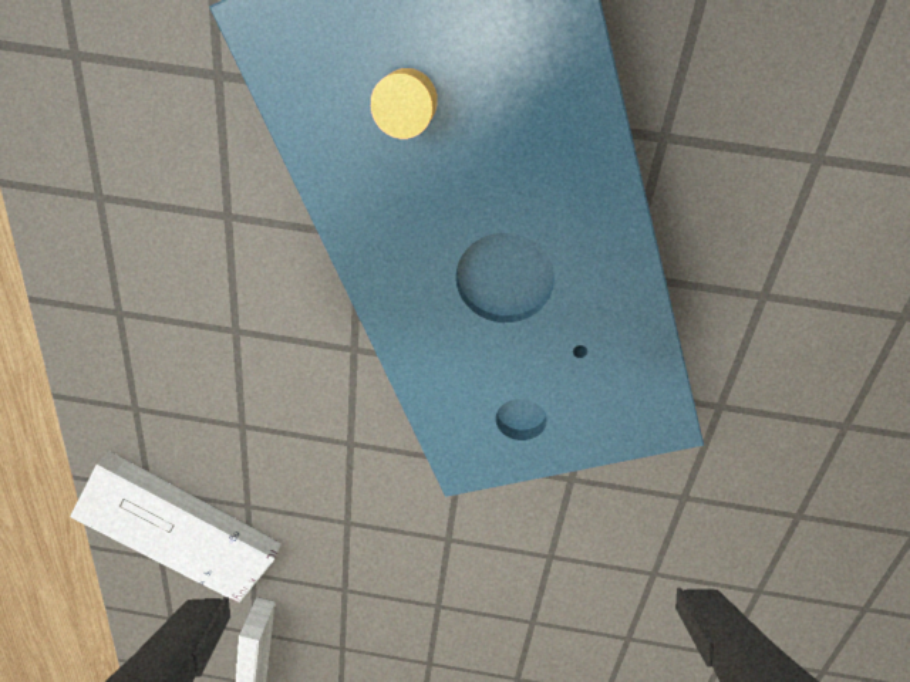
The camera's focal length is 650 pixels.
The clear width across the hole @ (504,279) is 2.7 cm.
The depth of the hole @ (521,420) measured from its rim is 0.5 cm.
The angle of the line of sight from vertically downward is 31 degrees.
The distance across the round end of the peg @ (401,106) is 1.4 cm.
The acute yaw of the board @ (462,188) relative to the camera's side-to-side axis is 70 degrees.
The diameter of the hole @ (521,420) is 1.6 cm.
